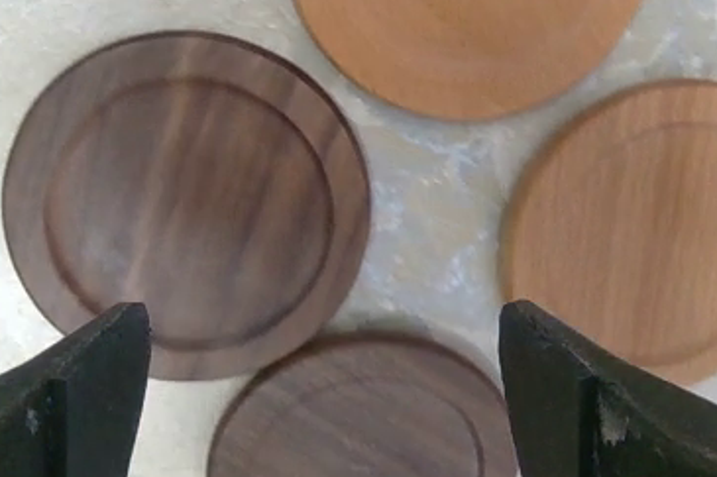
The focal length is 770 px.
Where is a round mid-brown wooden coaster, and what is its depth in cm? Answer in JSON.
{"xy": [187, 179], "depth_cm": 18.7}
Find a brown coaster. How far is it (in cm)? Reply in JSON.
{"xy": [362, 468], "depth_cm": 22.0}
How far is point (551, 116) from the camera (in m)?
0.199
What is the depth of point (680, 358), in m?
0.219
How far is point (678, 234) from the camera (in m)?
0.207
